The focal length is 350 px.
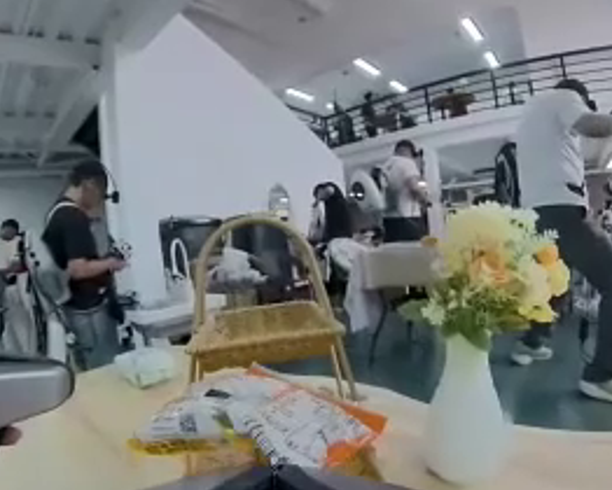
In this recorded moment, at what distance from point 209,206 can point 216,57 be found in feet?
5.46

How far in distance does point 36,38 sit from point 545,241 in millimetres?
3219

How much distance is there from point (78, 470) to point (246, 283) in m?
1.91

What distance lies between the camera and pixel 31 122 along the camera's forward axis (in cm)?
331.4

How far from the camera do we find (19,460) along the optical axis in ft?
1.37

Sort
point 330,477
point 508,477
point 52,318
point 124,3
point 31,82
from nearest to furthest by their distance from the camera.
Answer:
1. point 330,477
2. point 508,477
3. point 52,318
4. point 124,3
5. point 31,82

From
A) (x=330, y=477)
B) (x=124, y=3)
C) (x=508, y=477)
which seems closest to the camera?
(x=330, y=477)

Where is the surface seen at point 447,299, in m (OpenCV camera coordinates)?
(0.143, 0.053, 0.343)

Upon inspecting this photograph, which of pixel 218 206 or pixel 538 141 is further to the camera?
pixel 218 206

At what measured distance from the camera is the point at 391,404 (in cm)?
59.2

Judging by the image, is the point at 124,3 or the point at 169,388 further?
the point at 124,3

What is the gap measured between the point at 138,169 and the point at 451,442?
98.66 inches

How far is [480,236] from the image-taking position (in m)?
0.34

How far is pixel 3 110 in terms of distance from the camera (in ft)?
9.71

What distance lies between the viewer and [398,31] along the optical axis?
5.35 m

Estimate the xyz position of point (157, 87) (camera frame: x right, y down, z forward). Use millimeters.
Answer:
(-1160, -1287, 2615)

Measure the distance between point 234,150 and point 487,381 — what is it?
346.2 centimetres

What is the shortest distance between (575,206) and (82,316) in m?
2.41

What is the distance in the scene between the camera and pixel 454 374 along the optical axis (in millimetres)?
381

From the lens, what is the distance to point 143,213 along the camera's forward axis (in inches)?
91.65

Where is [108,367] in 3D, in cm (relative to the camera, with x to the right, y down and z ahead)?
(-57.5, 34.7, 89.6)

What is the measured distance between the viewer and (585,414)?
1.13 meters

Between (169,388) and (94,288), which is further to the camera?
(94,288)
